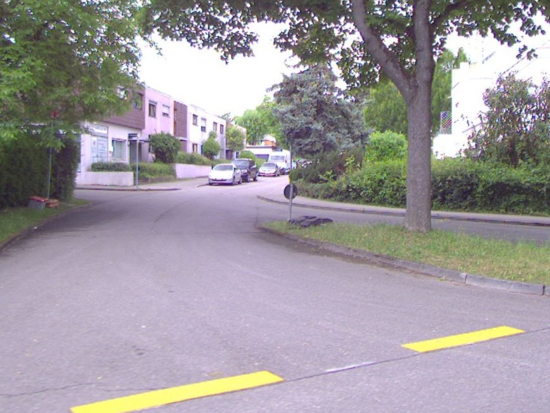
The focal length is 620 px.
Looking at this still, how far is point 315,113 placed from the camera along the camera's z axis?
95.5 feet

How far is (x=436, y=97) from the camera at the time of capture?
59400mm

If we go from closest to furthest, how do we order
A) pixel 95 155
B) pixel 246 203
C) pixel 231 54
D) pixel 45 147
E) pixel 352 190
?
pixel 231 54 < pixel 45 147 < pixel 246 203 < pixel 352 190 < pixel 95 155

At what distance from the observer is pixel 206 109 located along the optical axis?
65.5 m

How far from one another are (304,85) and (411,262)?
2008 cm

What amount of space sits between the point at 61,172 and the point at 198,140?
39456 millimetres

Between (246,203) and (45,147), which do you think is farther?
(246,203)

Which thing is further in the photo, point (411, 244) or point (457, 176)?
point (457, 176)

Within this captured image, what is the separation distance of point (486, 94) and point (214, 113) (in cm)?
4885

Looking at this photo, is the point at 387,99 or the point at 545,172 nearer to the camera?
the point at 545,172

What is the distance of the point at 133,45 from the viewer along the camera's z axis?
2308 centimetres

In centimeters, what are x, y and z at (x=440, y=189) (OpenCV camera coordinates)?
(573, -61, 2221)

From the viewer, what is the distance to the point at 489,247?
10.4m

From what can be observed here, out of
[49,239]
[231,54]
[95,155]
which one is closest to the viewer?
[49,239]

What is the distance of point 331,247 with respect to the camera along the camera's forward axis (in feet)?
39.0

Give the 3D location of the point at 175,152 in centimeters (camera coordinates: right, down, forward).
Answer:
(-766, -392, 4713)

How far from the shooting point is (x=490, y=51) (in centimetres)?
4623

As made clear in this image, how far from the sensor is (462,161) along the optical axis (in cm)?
2173

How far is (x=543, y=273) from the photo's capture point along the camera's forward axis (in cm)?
855

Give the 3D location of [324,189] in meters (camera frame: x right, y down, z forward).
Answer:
(1.99, -0.69, 25.64)

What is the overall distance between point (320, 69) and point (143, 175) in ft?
50.4

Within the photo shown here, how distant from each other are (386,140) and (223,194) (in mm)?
16722

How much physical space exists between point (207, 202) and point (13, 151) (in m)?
7.87
